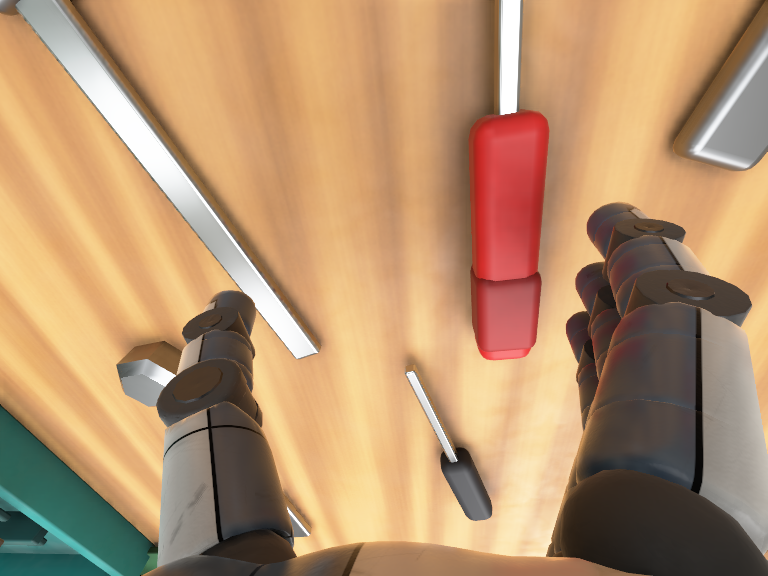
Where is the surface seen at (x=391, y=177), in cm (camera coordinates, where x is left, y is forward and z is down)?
(-0.4, 16.2, -5.5)

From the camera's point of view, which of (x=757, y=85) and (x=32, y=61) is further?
(x=32, y=61)

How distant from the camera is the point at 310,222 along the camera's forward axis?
0.579 ft

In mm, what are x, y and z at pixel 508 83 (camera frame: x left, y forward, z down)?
(-48, 125, -79)

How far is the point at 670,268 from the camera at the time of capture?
72 mm

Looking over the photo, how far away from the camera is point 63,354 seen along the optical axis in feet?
0.793

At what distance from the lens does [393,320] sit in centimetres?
20.8

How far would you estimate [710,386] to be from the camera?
0.149 ft

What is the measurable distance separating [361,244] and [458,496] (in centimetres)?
23.4

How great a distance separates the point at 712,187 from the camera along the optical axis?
156mm

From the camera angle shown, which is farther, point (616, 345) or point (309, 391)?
point (309, 391)

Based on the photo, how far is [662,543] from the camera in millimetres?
32

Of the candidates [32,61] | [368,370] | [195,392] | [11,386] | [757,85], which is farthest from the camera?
[11,386]

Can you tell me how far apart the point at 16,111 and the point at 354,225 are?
16.9 cm

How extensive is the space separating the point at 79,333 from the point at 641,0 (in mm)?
358

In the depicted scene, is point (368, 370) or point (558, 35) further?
point (368, 370)

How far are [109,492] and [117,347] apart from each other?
0.775 ft

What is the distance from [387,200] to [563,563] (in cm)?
15.4

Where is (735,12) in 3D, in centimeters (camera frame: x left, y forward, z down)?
(-13.3, 12.3, -10.4)

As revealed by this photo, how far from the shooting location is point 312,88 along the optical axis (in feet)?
0.471

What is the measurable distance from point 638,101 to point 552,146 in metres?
0.036

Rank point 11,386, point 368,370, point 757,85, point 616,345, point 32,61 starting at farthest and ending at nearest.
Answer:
point 11,386 → point 368,370 → point 32,61 → point 757,85 → point 616,345

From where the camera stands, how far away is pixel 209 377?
90 millimetres
